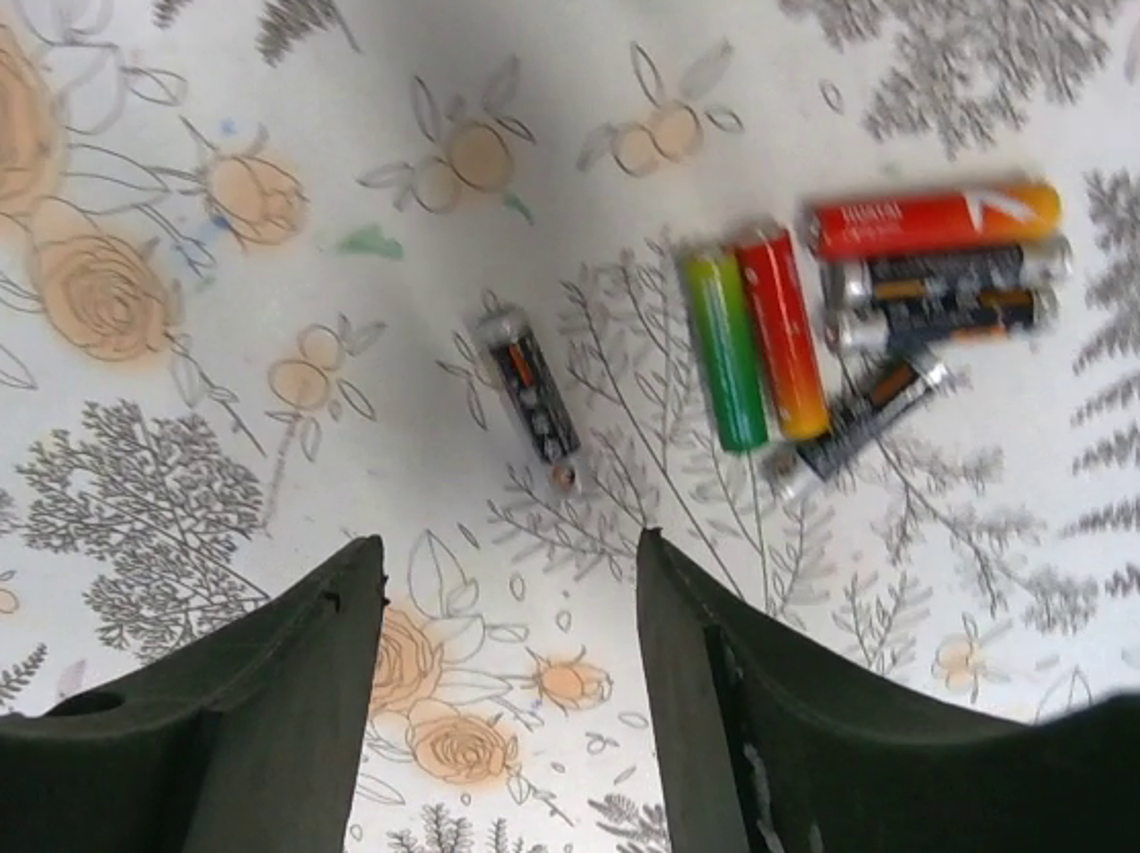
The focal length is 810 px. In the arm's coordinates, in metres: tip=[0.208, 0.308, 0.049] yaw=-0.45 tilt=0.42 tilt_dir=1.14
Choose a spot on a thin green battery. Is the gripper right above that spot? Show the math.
Thin green battery: at (713, 283)
Spot straight below the gripper: (512, 466)
Error right in the image: about 0.039 m
Error up in the image: about 0.044 m
Image right, in the arm's axes = (cos(yaw), sin(yaw)) = (cos(-0.45), sin(-0.45)) = (0.900, -0.435)
Image up, in the arm's axes = (-sin(yaw), cos(yaw)) = (0.435, 0.900)
Move = error right * image right + error up * image up = 0.039 * (0.900, -0.435) + 0.044 * (0.435, 0.900) = (0.054, 0.023) m
Goal = tip + move = (0.208, 0.308) + (0.054, 0.023) = (0.262, 0.331) m
Distance to move = sqrt(0.054^2 + 0.023^2) = 0.059 m
Lined up (within 0.02 m)? 0.059 >= 0.02, so no
